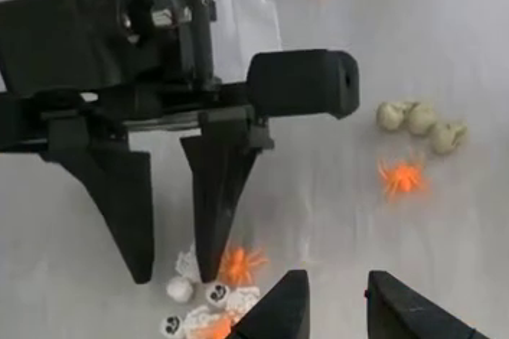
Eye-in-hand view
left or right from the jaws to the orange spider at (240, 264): left
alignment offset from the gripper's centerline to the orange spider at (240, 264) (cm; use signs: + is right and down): (-4, 5)
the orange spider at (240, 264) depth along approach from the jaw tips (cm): 13
